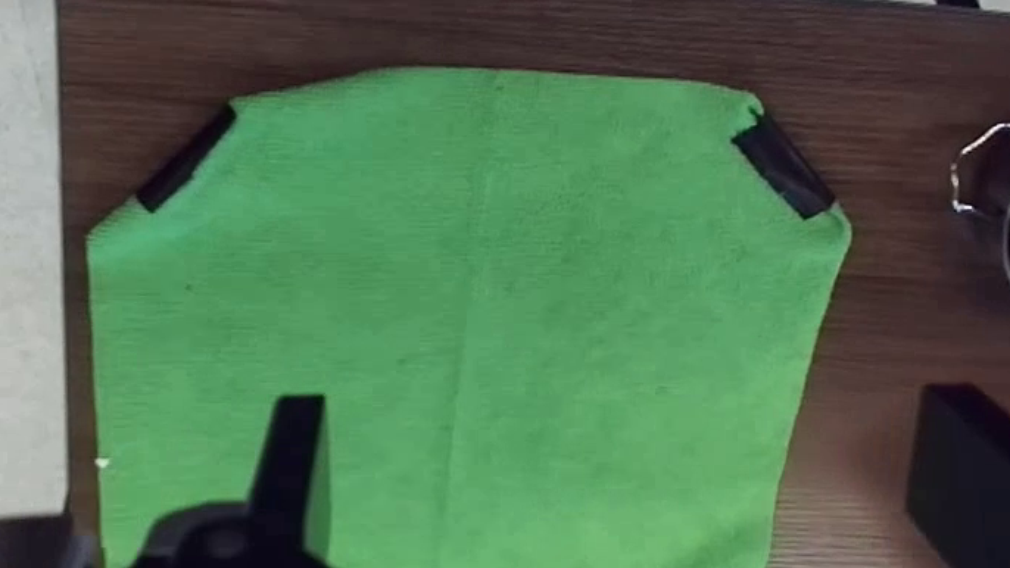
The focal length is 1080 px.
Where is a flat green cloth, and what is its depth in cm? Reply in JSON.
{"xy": [467, 343], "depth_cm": 45.6}
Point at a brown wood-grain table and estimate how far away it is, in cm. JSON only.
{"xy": [900, 78], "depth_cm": 42.2}
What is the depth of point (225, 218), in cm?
42.9
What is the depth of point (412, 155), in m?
0.421
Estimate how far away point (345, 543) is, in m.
0.493
